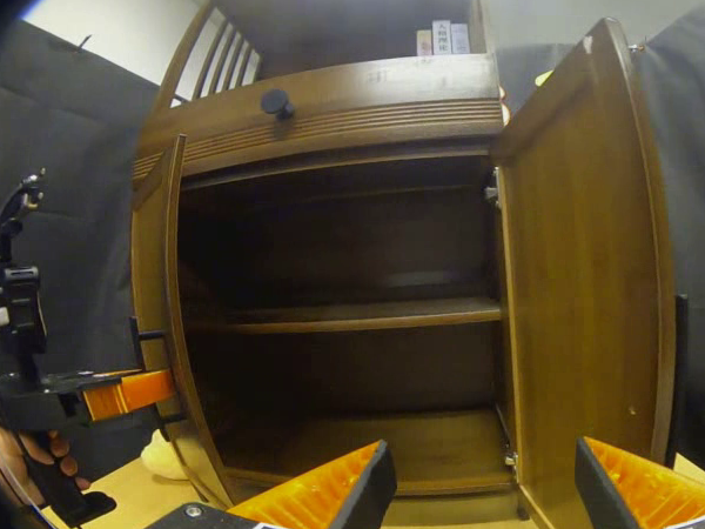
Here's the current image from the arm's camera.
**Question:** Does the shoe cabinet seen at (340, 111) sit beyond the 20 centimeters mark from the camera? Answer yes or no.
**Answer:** Yes.

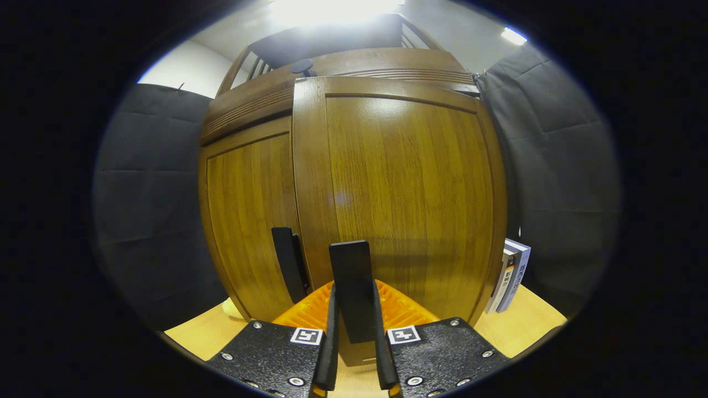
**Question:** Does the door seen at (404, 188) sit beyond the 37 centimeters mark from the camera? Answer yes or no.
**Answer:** No.

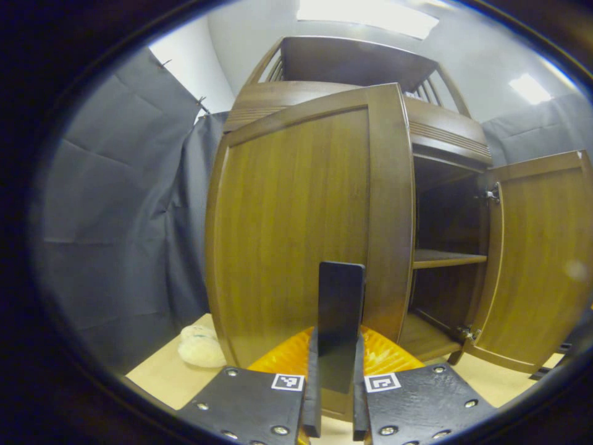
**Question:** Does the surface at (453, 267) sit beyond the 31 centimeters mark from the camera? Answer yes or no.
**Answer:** Yes.

